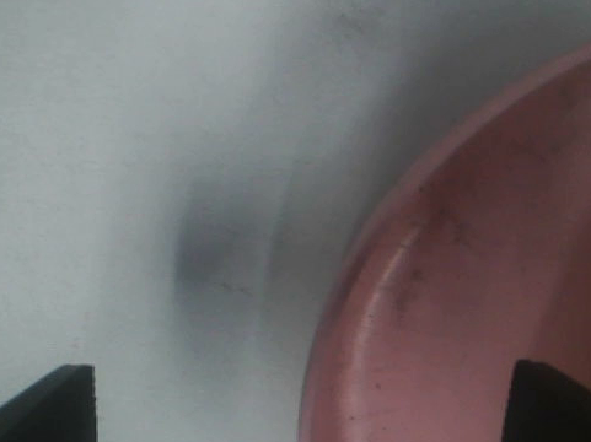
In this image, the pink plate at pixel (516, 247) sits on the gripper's right.
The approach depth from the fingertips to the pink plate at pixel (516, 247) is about 5.5 centimetres.
